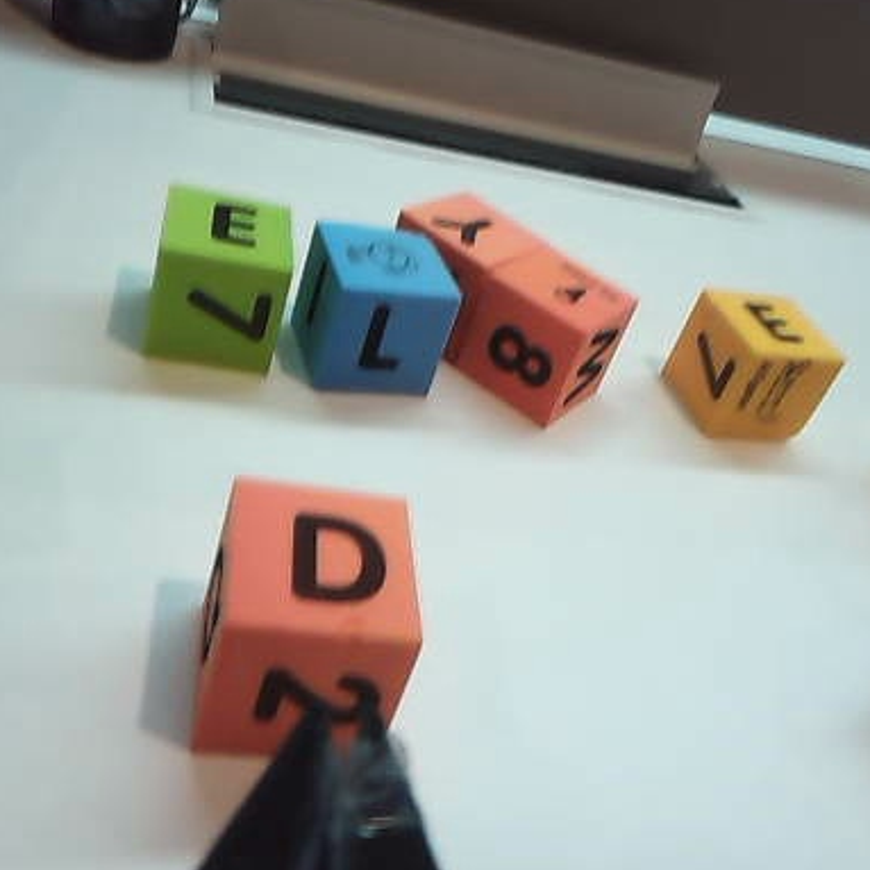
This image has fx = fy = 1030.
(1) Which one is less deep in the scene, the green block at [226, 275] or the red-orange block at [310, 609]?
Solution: The red-orange block
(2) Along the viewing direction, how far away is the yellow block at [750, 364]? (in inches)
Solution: 17.7 in
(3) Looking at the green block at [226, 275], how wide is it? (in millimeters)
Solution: 49 mm
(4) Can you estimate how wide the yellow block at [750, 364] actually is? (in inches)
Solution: 2.7 in
